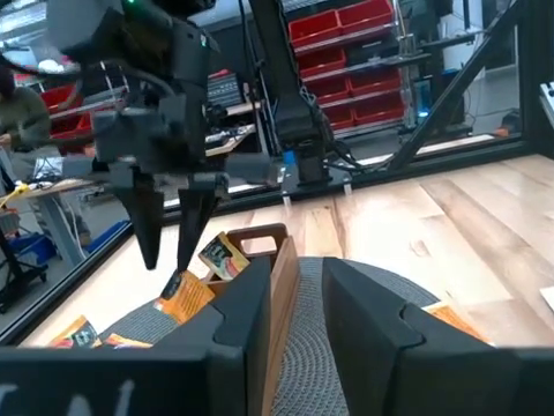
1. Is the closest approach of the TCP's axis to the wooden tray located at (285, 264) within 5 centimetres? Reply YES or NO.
NO
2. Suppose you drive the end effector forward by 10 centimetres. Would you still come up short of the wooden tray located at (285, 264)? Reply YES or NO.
YES
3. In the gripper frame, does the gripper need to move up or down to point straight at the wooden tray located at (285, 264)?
down
